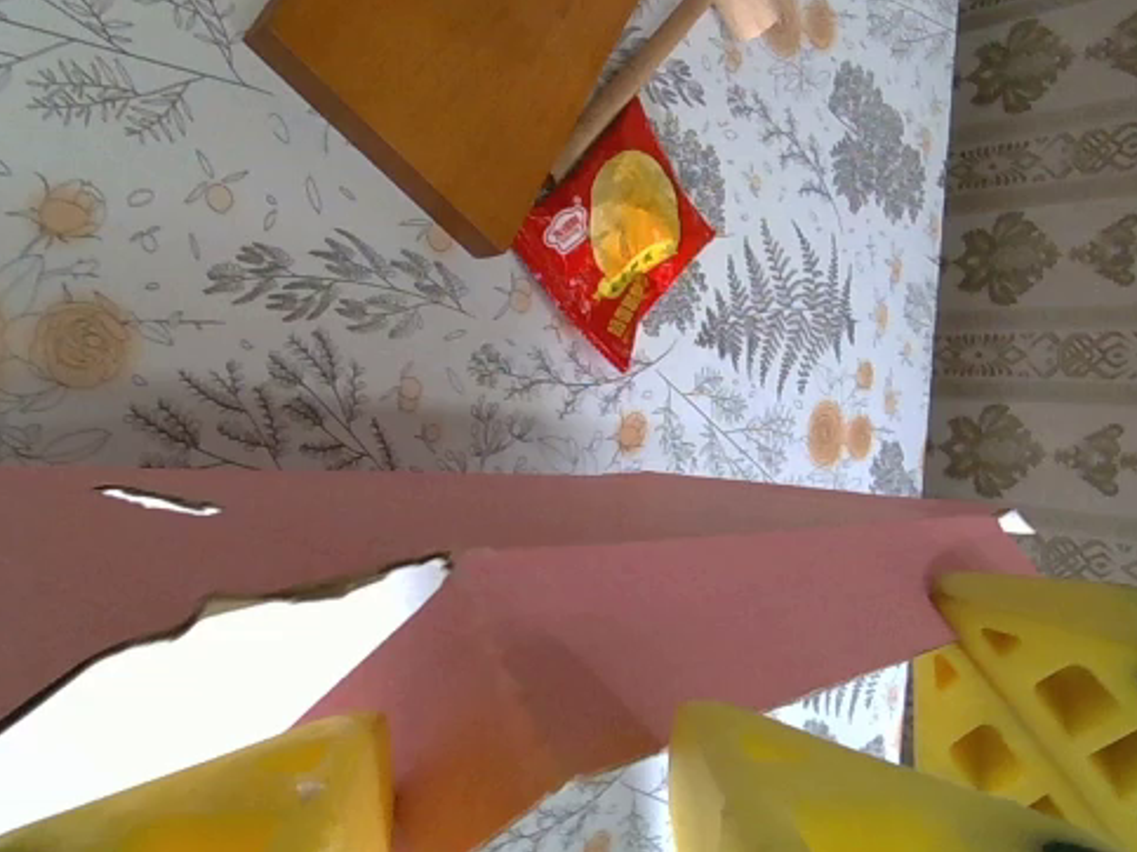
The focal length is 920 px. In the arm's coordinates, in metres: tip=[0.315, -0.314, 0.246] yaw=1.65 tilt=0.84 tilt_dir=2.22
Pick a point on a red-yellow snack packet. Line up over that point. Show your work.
Red-yellow snack packet: pixel (606, 243)
Where the gripper would land: (534, 751)
Gap right in the image ≈ 0.238 m
Gap up in the image ≈ 0.097 m
Image right, in the arm's axes = (cos(yaw), sin(yaw)) = (cos(1.65), sin(1.65)) = (-0.079, 0.997)
Image up, in the arm's axes = (-sin(yaw), cos(yaw)) = (-0.997, -0.079)
Move = gap right × image right + gap up × image up = 0.238 × (-0.079, 0.997) + 0.097 × (-0.997, -0.079) = (-0.116, 0.230) m
Target = tip + move = (0.315, -0.314) + (-0.116, 0.230) = (0.199, -0.084) m
Length of the move = √((-0.116)² + 0.230²) = 0.258 m
Lined up before the move (within 0.02 m)? 0.258 ≥ 0.02, so no
